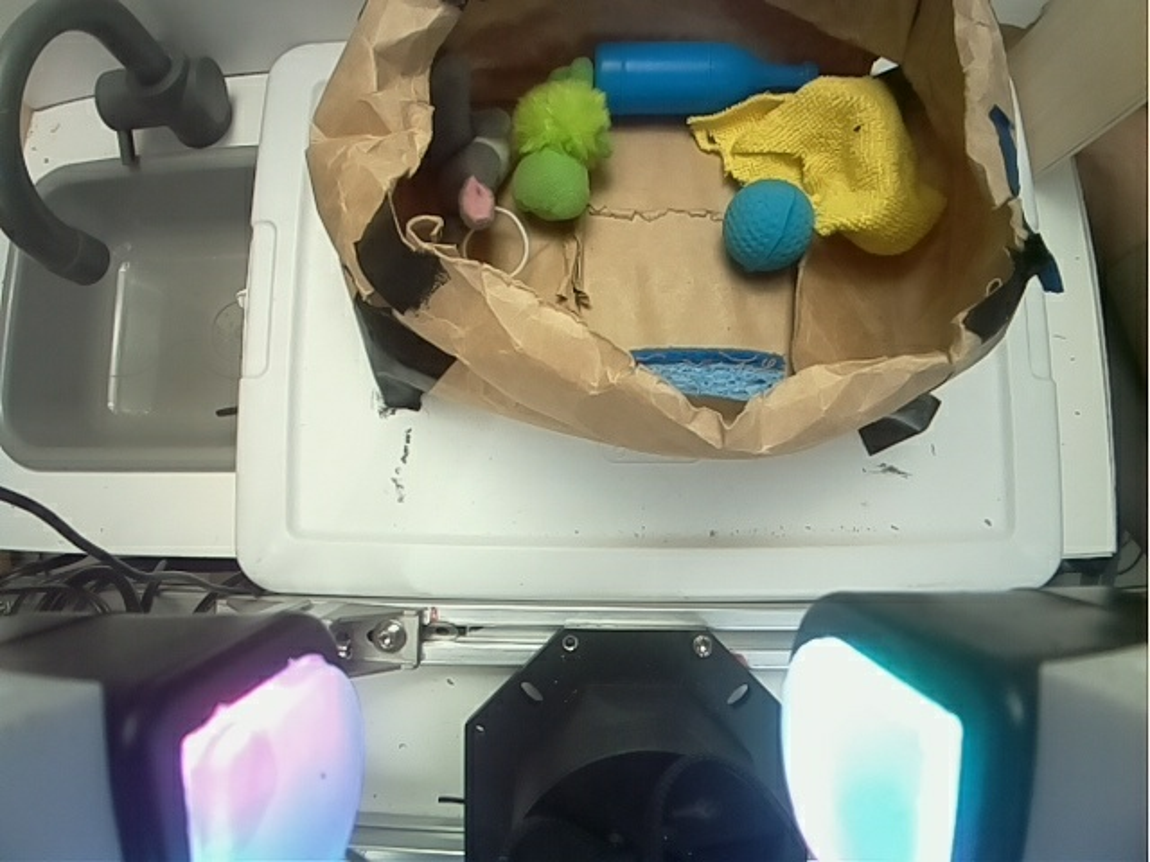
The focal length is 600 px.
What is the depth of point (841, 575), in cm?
27.7
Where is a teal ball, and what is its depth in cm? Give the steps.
Position in the image: (768, 223)
Edge pixels: (768, 180), (768, 272)
Apparent size = 272 - 180 = 92 px
Real size ≈ 3.9 cm
Depth = focal length * real size / apparent size = 600 * 3.9 / 92 = 25.4 cm
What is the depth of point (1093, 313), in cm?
29.4
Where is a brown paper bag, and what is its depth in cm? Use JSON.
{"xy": [872, 331], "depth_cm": 28.4}
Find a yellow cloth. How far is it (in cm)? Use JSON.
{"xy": [832, 139], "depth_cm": 26.3}
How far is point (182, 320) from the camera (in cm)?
35.8
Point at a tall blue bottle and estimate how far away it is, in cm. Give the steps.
Position in the image: (649, 79)
Edge pixels: (707, 43), (707, 112)
Apparent size = 112 - 43 = 69 px
Real size ≈ 3.2 cm
Depth = focal length * real size / apparent size = 600 * 3.2 / 69 = 27.8 cm
